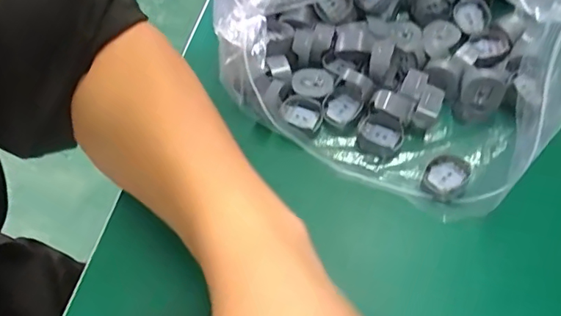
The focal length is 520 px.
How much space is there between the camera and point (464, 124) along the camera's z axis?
347mm

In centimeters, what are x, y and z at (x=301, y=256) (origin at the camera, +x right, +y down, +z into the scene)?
(0.9, 4.1, 21.7)

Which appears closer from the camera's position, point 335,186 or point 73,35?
point 73,35

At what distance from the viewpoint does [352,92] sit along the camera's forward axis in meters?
0.351

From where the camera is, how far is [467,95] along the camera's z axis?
13.38 inches

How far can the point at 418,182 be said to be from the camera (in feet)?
1.054

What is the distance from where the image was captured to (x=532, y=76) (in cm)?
34.0

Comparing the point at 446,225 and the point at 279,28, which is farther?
the point at 279,28

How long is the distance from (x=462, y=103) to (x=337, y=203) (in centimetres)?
10.8

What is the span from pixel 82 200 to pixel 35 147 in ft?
3.167

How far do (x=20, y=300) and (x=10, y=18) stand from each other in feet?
0.709

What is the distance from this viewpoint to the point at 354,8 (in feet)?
1.240

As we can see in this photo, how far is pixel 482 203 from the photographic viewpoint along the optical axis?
307 millimetres

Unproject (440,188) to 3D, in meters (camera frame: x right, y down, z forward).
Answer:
(0.097, 0.019, 0.317)

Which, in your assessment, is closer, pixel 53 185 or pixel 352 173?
pixel 352 173

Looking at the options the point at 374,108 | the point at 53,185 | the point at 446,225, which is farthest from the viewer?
the point at 53,185

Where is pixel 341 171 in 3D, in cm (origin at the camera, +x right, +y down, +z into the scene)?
(3.7, 0.8, 32.0)

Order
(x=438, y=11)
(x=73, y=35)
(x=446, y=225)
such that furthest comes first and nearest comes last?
(x=438, y=11) > (x=446, y=225) > (x=73, y=35)

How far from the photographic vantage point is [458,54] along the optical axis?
0.355 metres

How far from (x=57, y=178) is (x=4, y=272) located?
912 millimetres

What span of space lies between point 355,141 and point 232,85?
0.093 m

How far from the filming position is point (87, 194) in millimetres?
1236

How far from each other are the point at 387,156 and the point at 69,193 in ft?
3.516
